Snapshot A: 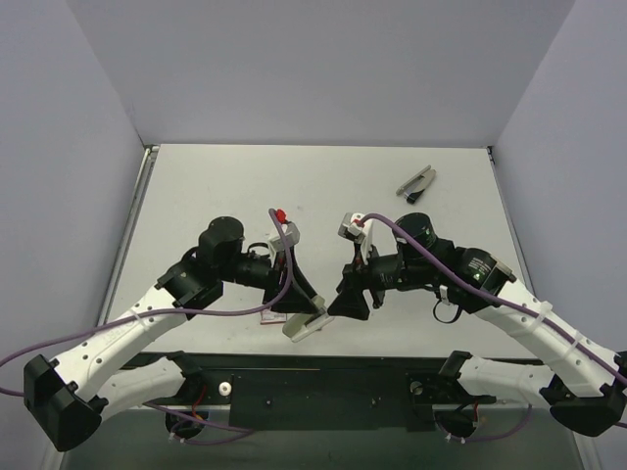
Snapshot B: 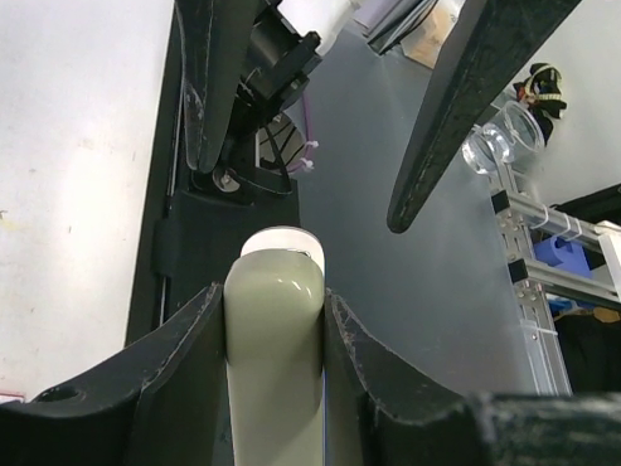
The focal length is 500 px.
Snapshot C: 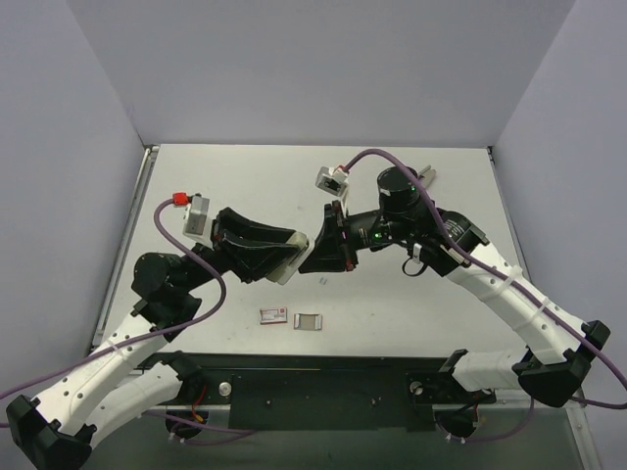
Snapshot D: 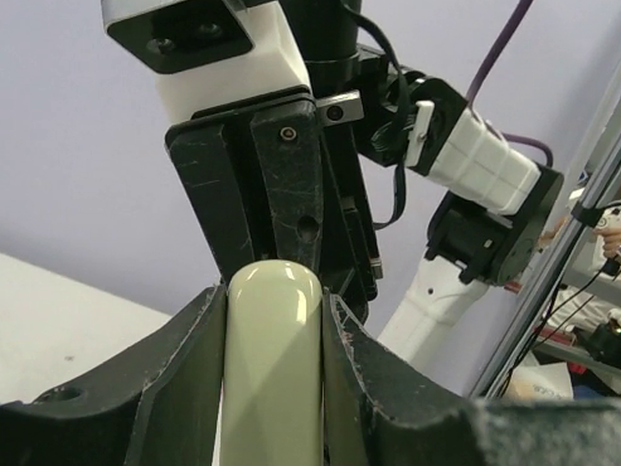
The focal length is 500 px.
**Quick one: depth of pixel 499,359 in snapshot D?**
80.8 centimetres

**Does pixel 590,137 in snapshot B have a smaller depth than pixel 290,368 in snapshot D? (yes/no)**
No

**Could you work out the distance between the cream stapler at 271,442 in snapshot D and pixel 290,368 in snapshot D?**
1.9 centimetres

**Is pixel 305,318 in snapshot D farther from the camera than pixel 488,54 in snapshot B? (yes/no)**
Yes

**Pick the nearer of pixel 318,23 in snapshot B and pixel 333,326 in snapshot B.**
Pixel 333,326 in snapshot B

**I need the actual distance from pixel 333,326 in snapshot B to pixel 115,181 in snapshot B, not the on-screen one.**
36.5 centimetres

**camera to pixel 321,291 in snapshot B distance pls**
13.7 centimetres

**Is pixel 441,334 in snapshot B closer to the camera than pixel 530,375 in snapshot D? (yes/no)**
Yes

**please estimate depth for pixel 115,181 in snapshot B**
43.1 centimetres

